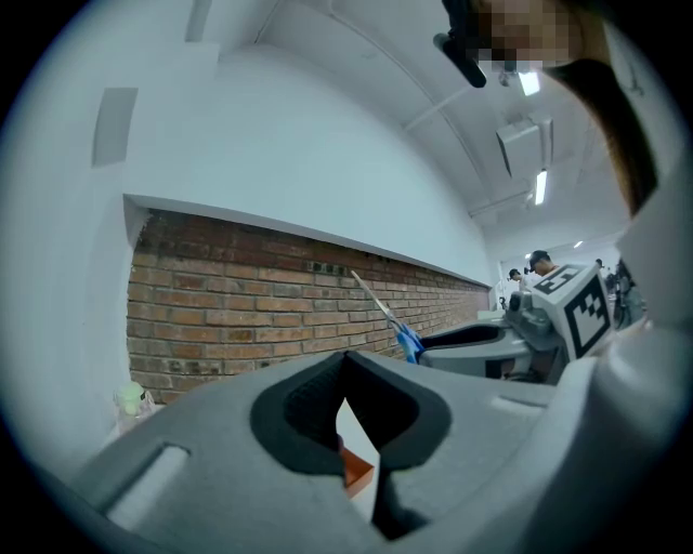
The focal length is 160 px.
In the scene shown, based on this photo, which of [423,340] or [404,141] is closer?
[423,340]

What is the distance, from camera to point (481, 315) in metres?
1.470

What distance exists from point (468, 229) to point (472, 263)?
70.2 centimetres

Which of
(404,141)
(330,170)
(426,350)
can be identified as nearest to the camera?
(426,350)

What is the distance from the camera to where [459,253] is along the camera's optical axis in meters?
1.764

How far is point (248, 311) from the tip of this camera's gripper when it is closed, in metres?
0.569

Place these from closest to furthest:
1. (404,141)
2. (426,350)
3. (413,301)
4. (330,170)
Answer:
(426,350) → (330,170) → (413,301) → (404,141)

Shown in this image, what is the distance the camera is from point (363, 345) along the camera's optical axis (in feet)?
2.711

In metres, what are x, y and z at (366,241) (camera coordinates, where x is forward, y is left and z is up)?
(0.756, -0.096, 0.155)

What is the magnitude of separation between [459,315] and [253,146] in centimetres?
249.5

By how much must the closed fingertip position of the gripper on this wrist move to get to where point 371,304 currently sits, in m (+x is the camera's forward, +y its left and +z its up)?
(0.799, -0.139, -0.117)

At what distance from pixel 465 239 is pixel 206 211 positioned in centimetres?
282.5

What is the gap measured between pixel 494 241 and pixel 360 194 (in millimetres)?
5079

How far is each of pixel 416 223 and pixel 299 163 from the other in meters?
0.892

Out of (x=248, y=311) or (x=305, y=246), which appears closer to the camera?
(x=248, y=311)

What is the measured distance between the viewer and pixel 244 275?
21.67 inches

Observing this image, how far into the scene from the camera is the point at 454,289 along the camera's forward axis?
1824 mm

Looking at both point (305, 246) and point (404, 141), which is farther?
point (404, 141)

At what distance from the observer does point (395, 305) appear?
3.404 ft

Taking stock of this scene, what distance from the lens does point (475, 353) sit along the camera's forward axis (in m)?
0.105

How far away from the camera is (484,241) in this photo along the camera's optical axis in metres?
3.812

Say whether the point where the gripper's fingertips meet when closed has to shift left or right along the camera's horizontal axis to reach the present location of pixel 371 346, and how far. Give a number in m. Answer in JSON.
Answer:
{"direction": "right", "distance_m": 0.136}

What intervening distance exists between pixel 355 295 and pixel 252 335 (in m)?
0.518

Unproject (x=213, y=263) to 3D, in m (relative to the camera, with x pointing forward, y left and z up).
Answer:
(0.490, 0.471, 0.040)

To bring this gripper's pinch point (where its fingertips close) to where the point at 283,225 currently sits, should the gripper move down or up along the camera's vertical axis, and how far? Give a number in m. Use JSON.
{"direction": "up", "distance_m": 0.233}

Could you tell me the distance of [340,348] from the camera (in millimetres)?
740

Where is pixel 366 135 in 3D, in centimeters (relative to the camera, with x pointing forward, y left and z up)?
(96.1, -14.7, 99.9)
